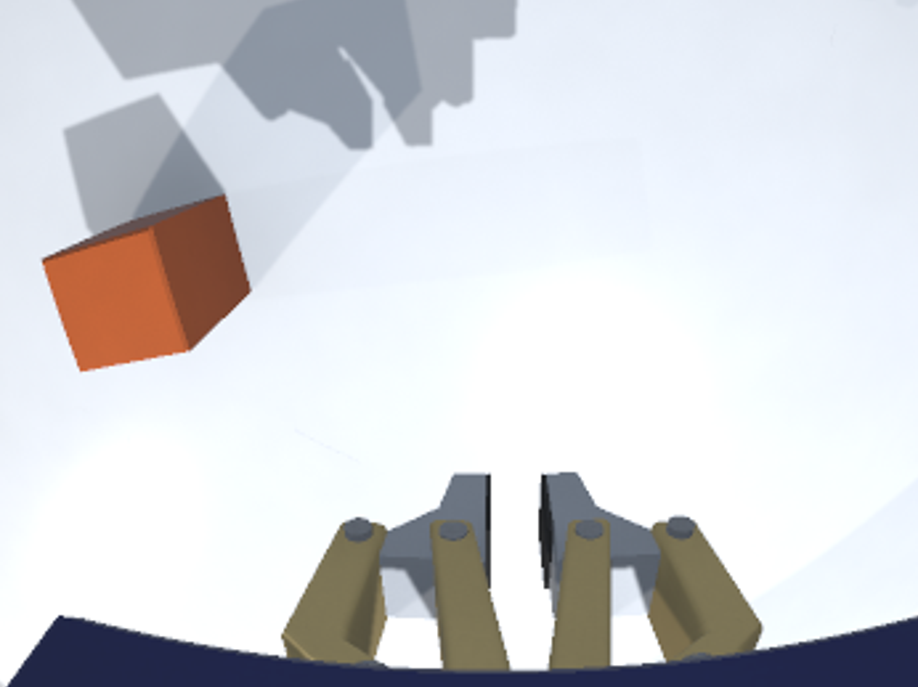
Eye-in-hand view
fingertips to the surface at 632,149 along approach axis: 10cm
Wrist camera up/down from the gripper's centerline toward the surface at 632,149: up
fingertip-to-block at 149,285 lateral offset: left by 10cm
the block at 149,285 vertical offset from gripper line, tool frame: up by 3cm
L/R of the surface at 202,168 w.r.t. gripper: left
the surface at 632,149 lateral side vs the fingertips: right
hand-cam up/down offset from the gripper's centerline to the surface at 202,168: up by 6cm
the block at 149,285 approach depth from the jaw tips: 4cm
